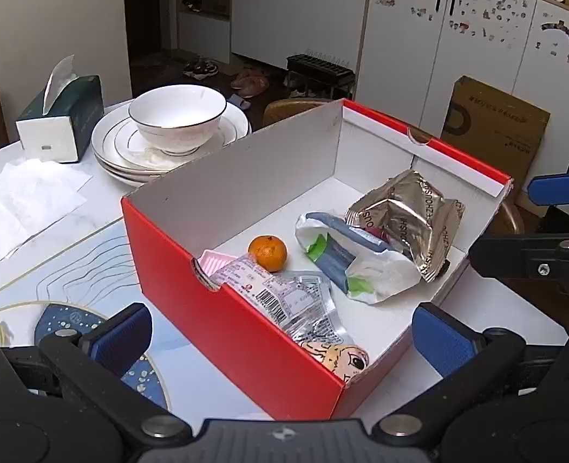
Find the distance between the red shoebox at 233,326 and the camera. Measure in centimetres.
24 centimetres

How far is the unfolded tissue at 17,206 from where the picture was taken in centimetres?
42 centimetres

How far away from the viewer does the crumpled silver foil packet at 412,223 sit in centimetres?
34 centimetres

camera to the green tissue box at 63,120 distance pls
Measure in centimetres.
46 centimetres

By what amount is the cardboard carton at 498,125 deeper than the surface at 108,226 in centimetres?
113 centimetres

